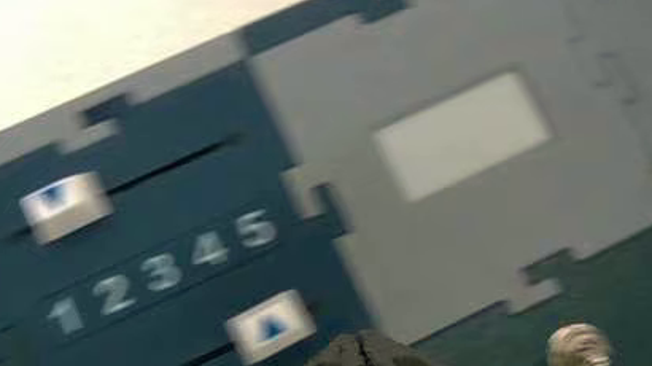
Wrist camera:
Prompt: In pixel coordinates with the origin at the top-left and y increasing downward, which has the larger y value: the bottom slider or the twin white knob?
Response: the bottom slider

Prompt: If the image were flipped top-to-bottom, would the bottom slider lie to the right or left of the twin white knob?
Response: right

Prompt: Quick one: tapping the bottom slider to move it nearer the twin white knob. left or right side, as seen in the image?
Response: right

